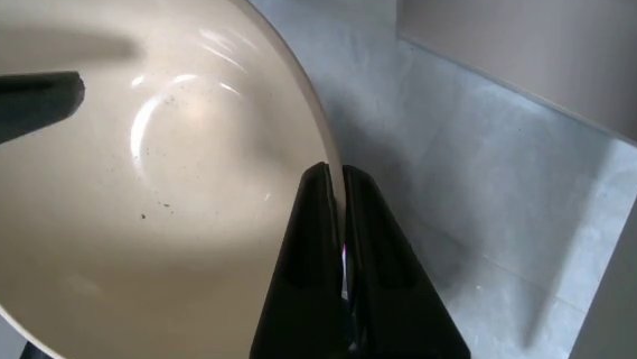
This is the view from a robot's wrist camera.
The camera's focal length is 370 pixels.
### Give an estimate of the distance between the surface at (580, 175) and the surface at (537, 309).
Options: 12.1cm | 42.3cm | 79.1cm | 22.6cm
22.6cm

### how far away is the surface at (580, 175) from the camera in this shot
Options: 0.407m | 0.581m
0.581m

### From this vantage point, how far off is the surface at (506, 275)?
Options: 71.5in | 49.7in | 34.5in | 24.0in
24.0in

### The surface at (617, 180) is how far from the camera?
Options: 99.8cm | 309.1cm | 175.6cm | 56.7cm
56.7cm

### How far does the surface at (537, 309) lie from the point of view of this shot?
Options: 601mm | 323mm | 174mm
601mm

